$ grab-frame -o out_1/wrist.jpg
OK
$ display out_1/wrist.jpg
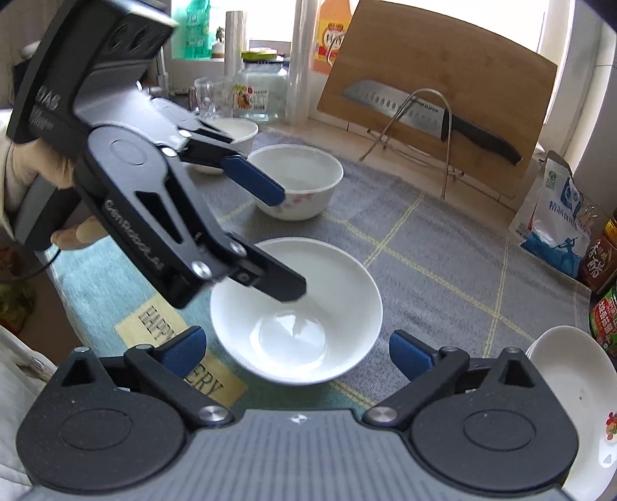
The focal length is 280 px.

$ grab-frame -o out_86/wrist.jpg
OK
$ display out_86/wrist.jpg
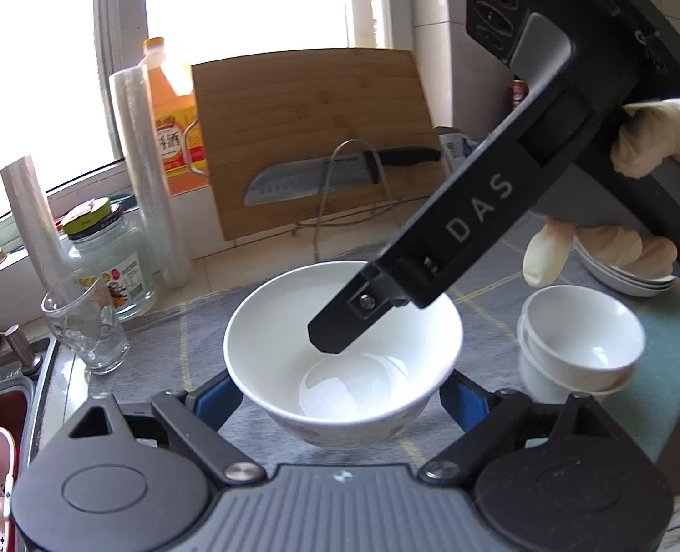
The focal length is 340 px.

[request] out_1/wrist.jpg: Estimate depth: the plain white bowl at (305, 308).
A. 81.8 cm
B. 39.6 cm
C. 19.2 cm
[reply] C. 19.2 cm
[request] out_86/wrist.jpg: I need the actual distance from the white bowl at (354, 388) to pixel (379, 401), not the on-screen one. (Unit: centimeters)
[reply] 1.6 cm.
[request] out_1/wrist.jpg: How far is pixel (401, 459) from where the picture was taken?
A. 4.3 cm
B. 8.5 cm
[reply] A. 4.3 cm
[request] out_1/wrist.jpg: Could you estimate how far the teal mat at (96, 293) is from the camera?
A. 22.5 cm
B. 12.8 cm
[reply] A. 22.5 cm
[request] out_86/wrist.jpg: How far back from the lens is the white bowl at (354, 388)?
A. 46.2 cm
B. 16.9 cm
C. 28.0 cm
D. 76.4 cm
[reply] B. 16.9 cm
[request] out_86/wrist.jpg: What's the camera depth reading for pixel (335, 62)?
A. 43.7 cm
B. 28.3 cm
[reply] A. 43.7 cm
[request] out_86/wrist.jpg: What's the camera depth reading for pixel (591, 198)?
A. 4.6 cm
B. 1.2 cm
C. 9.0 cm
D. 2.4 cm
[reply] C. 9.0 cm
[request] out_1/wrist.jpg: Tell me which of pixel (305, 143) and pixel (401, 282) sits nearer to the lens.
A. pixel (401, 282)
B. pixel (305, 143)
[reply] A. pixel (401, 282)
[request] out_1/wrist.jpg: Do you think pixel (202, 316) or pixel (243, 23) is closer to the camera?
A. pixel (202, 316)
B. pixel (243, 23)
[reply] A. pixel (202, 316)
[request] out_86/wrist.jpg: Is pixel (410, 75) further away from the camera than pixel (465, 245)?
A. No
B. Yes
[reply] B. Yes
